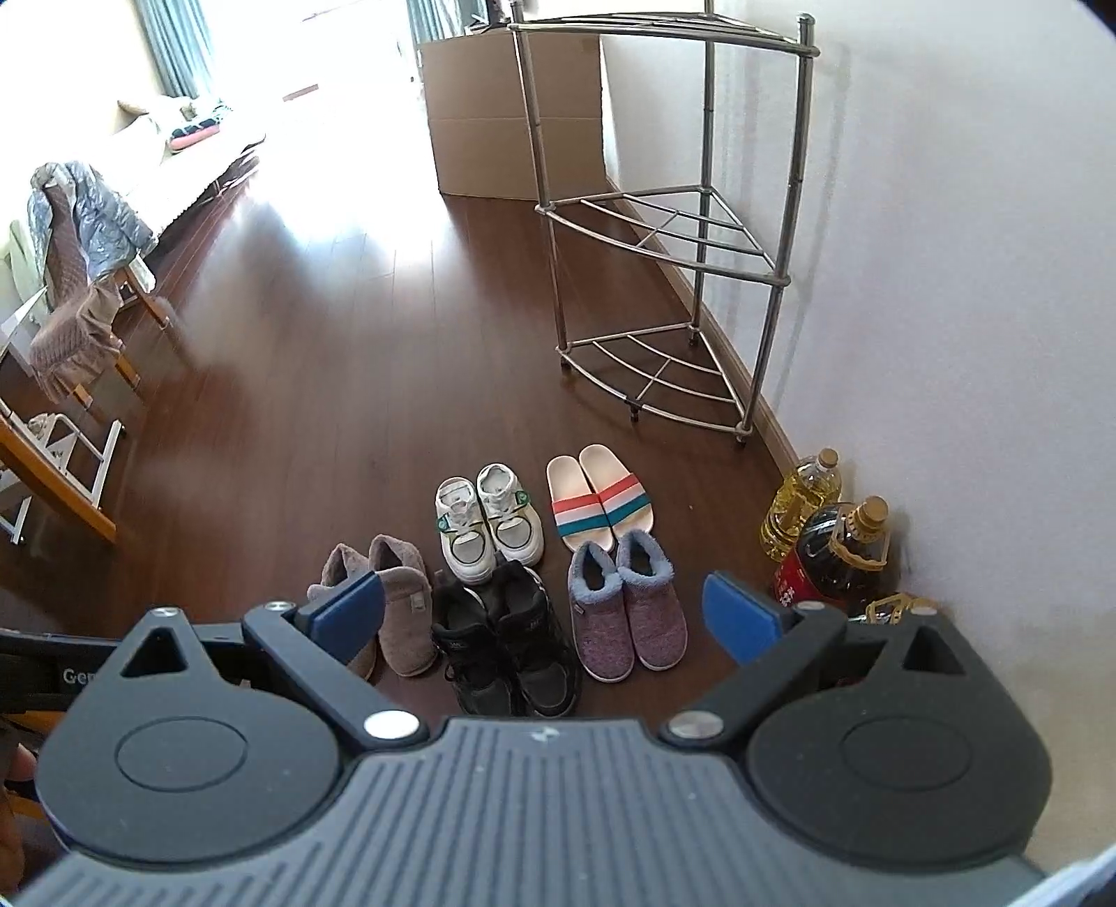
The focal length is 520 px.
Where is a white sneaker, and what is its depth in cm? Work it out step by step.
Location: (513, 521)
Edge pixels: (489, 523), (532, 507)
Size in pixels = sqrt((532 - 489)^2 + (523 - 507)^2) = 46 px
Real size: about 9.2 cm
Depth = focal length * real size / size in pixels = 520 * 9.2 / 46 = 104.0 cm
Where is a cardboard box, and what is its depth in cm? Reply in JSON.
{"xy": [471, 77], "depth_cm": 153.4}
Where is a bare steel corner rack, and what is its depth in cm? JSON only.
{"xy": [703, 29], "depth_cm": 50.2}
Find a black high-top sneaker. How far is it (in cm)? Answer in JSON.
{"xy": [544, 663], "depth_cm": 82.9}
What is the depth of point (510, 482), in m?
1.044
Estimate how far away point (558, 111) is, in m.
1.538
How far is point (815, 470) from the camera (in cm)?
79.1
